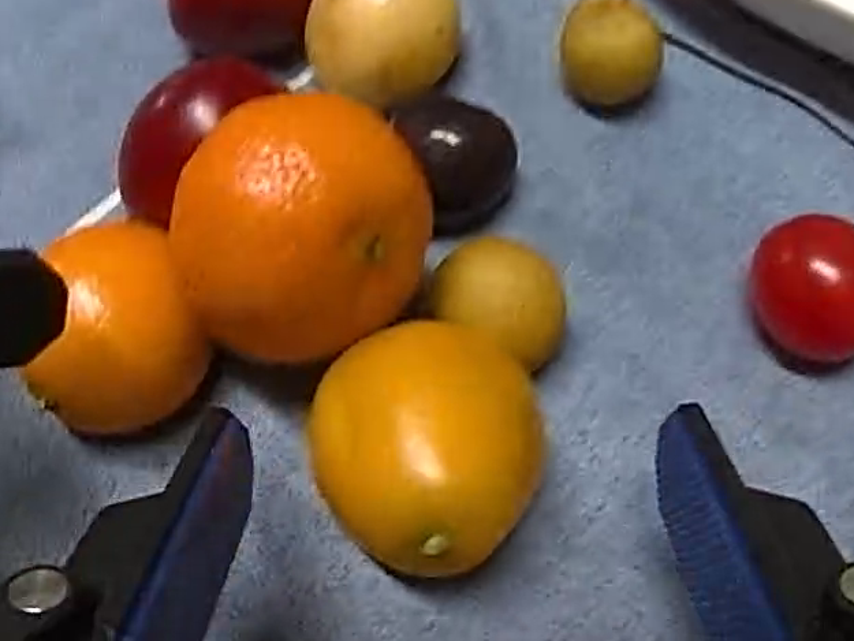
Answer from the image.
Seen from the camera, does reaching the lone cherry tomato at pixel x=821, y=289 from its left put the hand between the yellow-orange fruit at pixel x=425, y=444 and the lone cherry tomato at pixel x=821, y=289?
yes

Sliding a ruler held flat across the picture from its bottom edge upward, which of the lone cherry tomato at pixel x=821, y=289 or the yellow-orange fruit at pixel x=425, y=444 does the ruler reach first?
the yellow-orange fruit

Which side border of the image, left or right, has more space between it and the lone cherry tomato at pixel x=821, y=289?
left

